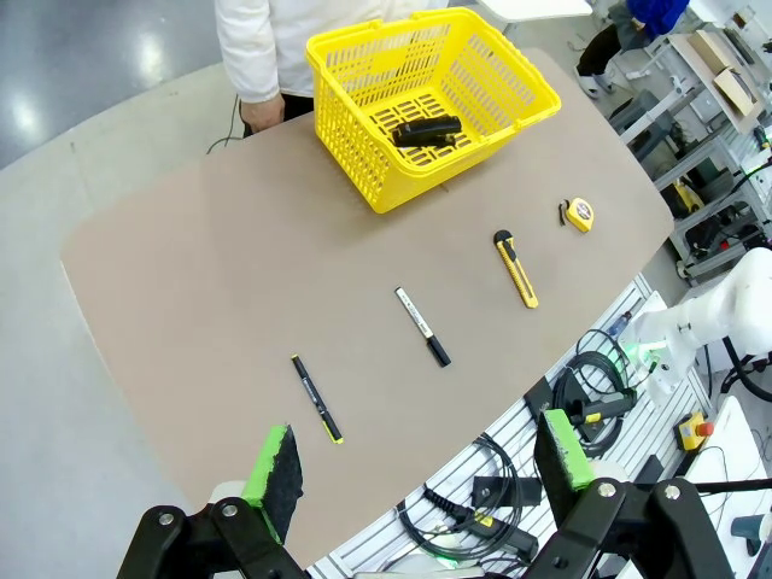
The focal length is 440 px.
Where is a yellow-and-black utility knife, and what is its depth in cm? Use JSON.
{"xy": [516, 267], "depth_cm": 72.1}
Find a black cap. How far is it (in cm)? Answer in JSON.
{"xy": [438, 351], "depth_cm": 63.8}
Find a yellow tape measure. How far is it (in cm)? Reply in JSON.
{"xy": [578, 212], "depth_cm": 79.2}
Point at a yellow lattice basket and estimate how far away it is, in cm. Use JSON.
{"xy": [427, 97], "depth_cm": 78.9}
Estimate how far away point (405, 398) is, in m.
0.611
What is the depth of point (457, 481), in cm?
74.0
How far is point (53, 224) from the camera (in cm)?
133.7
